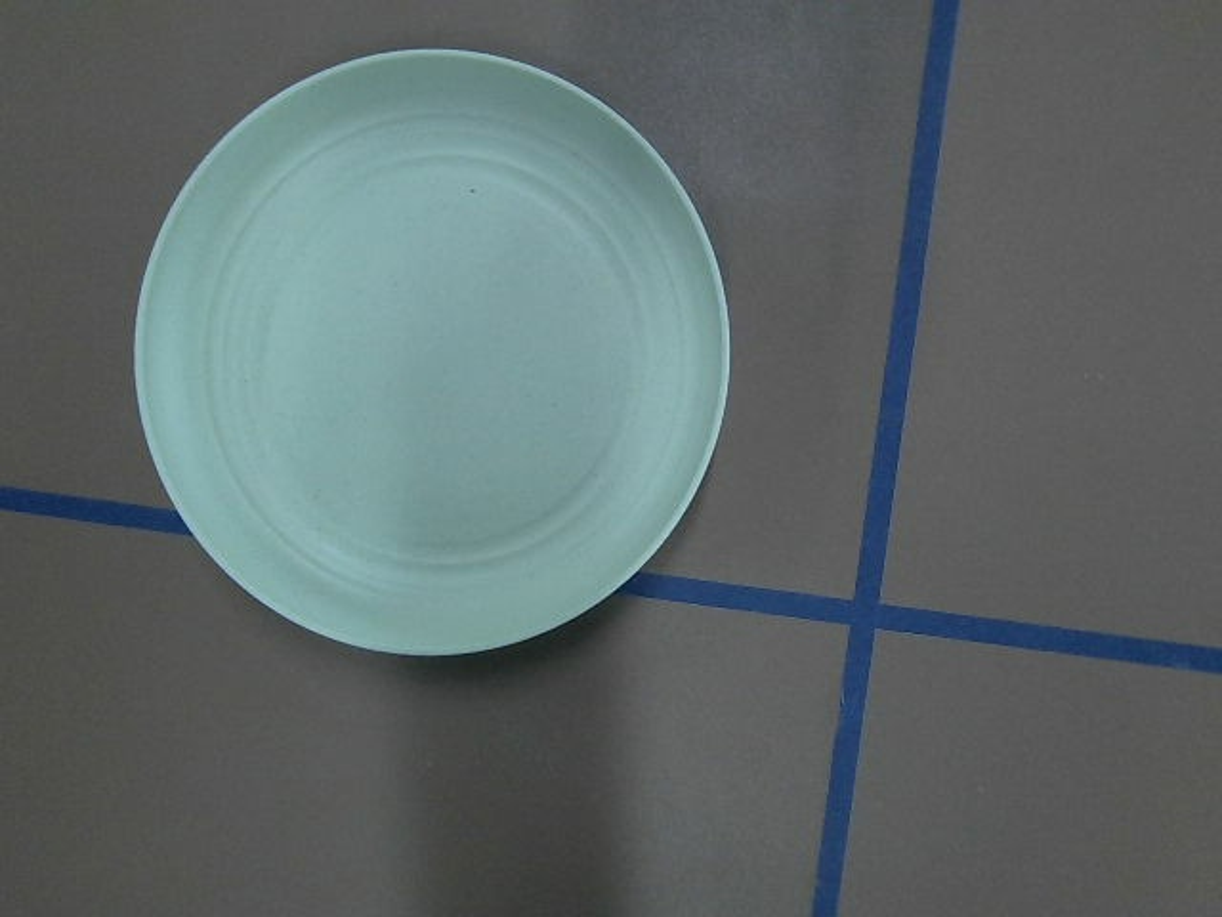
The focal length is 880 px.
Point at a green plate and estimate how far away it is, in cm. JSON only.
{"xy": [434, 335], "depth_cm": 36.0}
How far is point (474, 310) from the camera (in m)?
0.359
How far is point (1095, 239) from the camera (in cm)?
34.7
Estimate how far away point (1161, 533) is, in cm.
34.7
